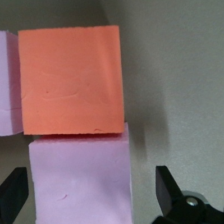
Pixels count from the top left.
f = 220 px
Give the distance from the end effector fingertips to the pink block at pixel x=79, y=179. Approx. 4 centimetres
